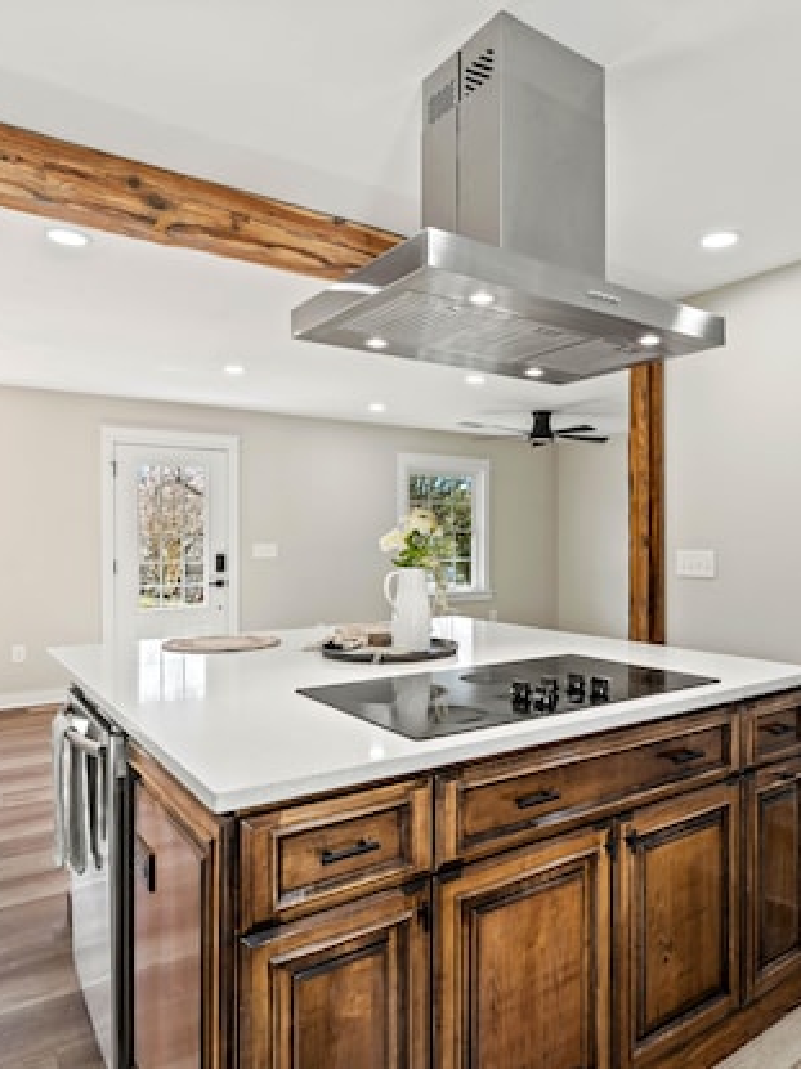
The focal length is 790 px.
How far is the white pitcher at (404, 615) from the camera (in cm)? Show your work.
Endpoints: (406, 566), (409, 653)
Actual span ≈ 26.7 cm
Span in the image = √((409 - 406)² + (653 - 566)²) = 87 px
Depth = focal length · actual span / span in the image = 790 · 26.7 / 87 = 242.4 cm
